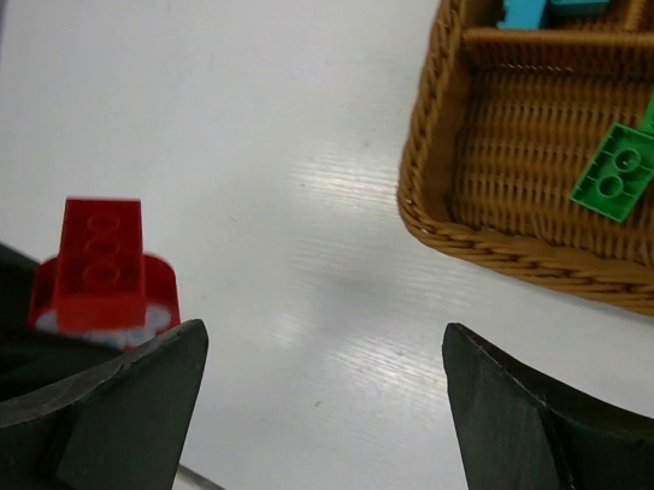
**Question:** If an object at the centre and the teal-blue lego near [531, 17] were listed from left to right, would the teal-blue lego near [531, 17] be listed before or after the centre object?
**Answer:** After.

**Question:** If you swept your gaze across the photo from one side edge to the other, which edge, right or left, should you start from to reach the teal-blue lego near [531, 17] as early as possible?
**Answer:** Right.

